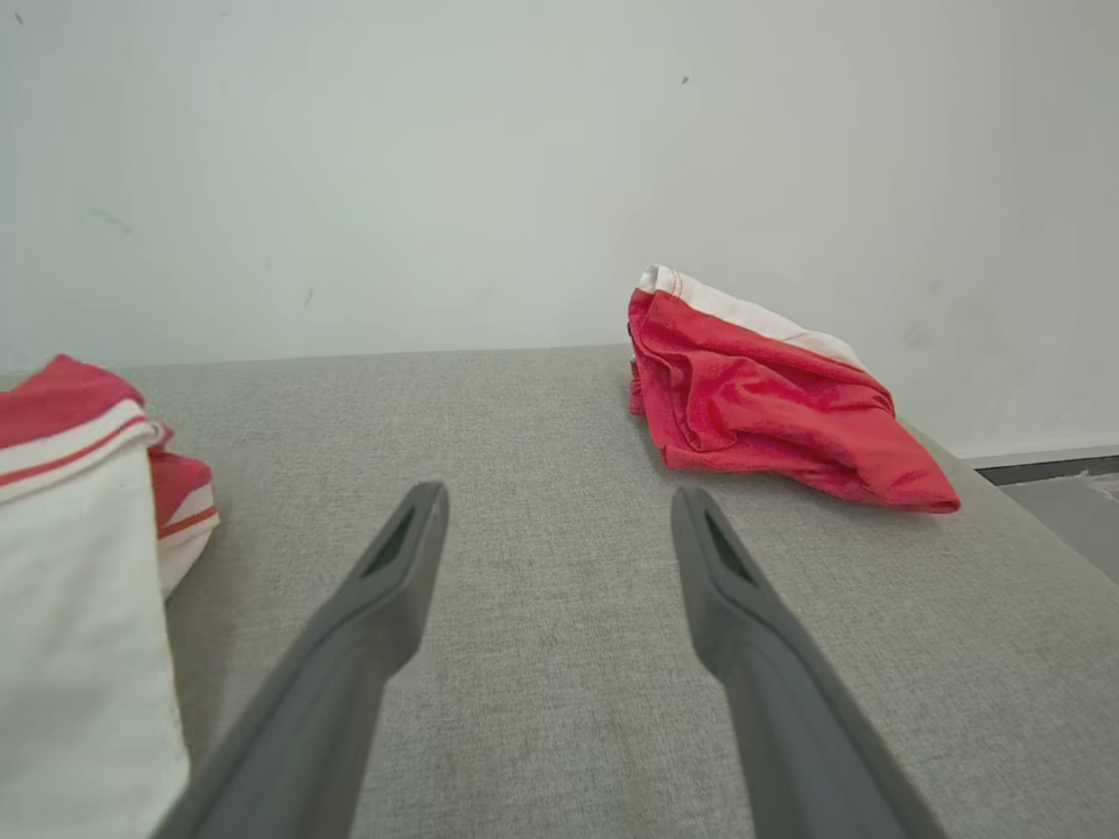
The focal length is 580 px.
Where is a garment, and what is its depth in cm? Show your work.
Location: (757, 394)
Edges: (634, 353), (950, 484)
Size in the image = sqrt((950 - 634)^2 + (484 - 353)^2) = 342 px
Real size: about 16.9 cm
Depth = focal length * real size / size in the image = 580 * 16.9 / 342 = 28.7 cm
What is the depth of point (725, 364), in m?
0.297
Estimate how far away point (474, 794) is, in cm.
16.9
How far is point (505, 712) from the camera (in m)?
0.189
